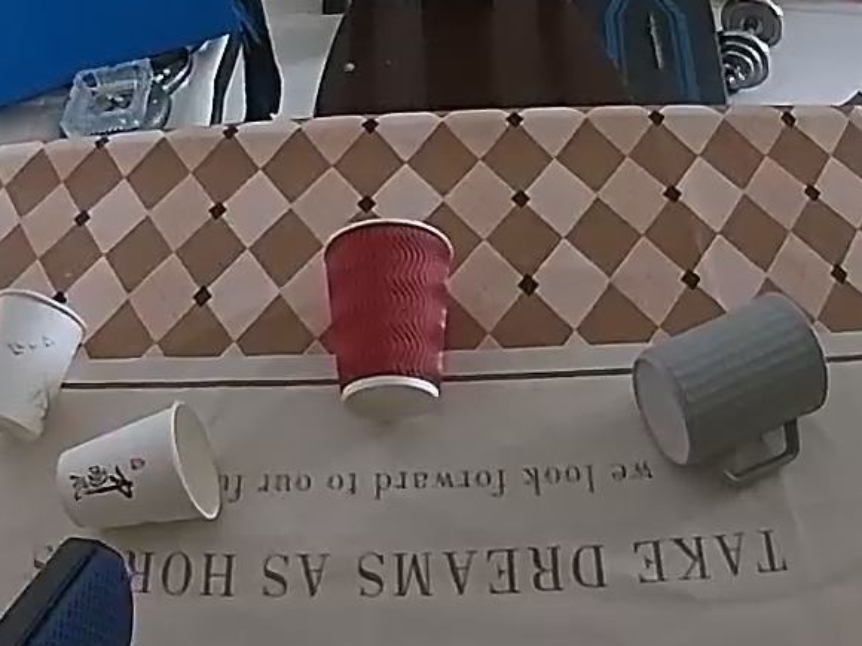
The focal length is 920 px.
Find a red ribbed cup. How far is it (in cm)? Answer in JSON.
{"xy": [388, 315], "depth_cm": 58.2}
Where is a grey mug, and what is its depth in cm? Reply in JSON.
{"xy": [730, 383], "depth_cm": 54.6}
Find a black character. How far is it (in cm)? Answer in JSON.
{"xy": [98, 481], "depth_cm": 51.7}
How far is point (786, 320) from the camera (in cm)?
56.4
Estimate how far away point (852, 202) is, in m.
0.742
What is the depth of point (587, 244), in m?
0.708
